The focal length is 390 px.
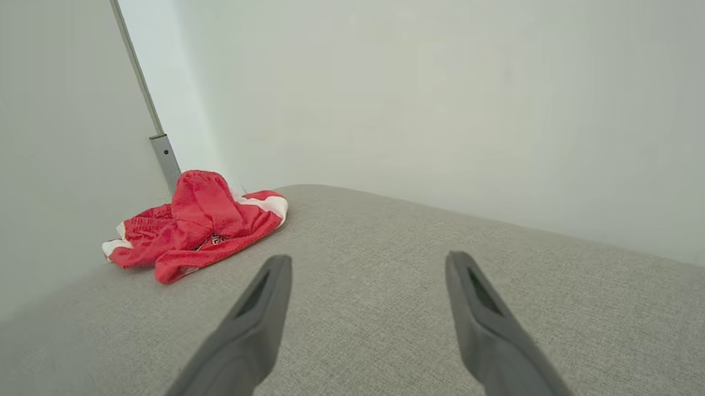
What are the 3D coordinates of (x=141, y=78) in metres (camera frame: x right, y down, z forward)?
(-0.522, -0.293, 1.048)

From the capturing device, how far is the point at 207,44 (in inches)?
39.16

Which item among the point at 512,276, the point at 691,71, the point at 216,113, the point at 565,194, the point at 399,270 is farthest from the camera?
the point at 216,113

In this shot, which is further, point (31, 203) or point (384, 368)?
point (31, 203)

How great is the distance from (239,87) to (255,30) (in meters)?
0.15

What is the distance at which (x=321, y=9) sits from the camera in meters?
0.70

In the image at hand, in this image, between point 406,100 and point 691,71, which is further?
point 406,100

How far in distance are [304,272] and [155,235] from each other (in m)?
0.21

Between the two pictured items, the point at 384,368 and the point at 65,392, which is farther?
the point at 65,392

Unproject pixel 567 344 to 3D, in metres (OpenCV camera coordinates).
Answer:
(0.127, 0.086, 0.210)

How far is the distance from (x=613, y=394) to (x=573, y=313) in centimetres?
6.5

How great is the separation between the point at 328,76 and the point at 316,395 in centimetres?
62.0

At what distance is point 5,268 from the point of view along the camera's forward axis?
0.88m

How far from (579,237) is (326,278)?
0.37 m

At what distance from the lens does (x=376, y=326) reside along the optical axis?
0.25m

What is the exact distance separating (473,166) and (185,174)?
391 millimetres

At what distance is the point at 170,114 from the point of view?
1111 millimetres

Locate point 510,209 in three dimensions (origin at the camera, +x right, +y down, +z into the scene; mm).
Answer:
(231, 16, 554)

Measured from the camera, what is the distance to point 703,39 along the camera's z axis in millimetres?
356

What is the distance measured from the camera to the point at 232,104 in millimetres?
1007

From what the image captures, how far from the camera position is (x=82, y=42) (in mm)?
951

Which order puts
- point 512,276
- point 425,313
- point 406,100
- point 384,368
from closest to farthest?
1. point 384,368
2. point 425,313
3. point 512,276
4. point 406,100

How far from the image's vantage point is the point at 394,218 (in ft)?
1.39
